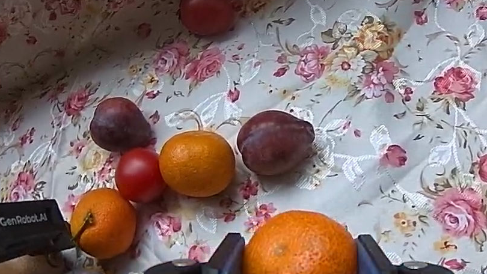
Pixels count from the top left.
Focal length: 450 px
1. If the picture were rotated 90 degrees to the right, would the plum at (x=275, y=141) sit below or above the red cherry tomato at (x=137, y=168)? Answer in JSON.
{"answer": "below"}
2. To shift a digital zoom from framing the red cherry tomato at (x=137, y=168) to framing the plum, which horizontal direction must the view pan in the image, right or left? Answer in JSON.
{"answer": "right"}
